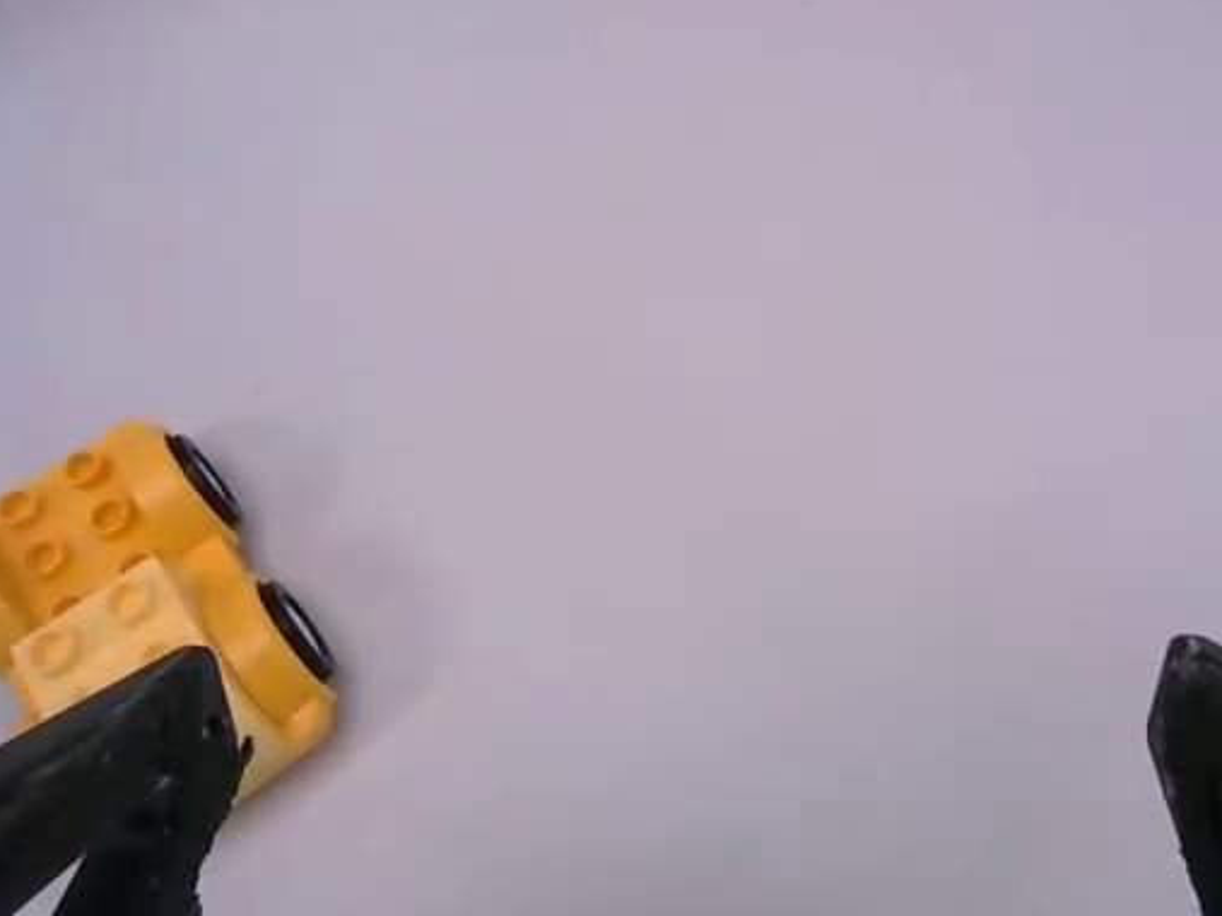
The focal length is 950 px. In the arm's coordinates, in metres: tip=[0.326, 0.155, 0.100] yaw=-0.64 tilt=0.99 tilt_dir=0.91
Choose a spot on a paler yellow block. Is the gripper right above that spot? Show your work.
Paler yellow block: at (114, 635)
Where the gripper would land: (676, 817)
Offset right in the picture ≈ -0.117 m
Offset up in the picture ≈ 0.030 m
Picture right, in the arm's axes = (cos(yaw), sin(yaw)) = (cos(-0.64), sin(-0.64)) = (0.802, -0.597)
Picture up, in the arm's axes = (-sin(yaw), cos(yaw)) = (0.597, 0.802)
Move = offset right × picture right + offset up × picture up = -0.117 × (0.802, -0.597) + 0.030 × (0.597, 0.802) = (-0.076, 0.094) m
Target = tip + move = (0.326, 0.155) + (-0.076, 0.094) = (0.250, 0.249) m
Distance to move = √((-0.076)² + 0.094²) = 0.121 m
Lined up (within 0.02 m)? 0.121 ≥ 0.02, so no
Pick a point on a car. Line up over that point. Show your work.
Car: at (90, 526)
Where the gripper would land: (676, 817)
Offset right in the picture ≈ -0.138 m
Offset up in the picture ≈ 0.058 m
Picture right, in the arm's axes = (cos(yaw), sin(yaw)) = (cos(-0.64), sin(-0.64)) = (0.802, -0.597)
Picture up, in the arm's axes = (-sin(yaw), cos(yaw)) = (0.597, 0.802)
Move = offset right × picture right + offset up × picture up = -0.138 × (0.802, -0.597) + 0.058 × (0.597, 0.802) = (-0.076, 0.129) m
Target = tip + move = (0.326, 0.155) + (-0.076, 0.129) = (0.250, 0.284) m
Distance to move = √((-0.076)² + 0.129²) = 0.150 m
Lined up before the move (within 0.02 m)? 0.150 ≥ 0.02, so no
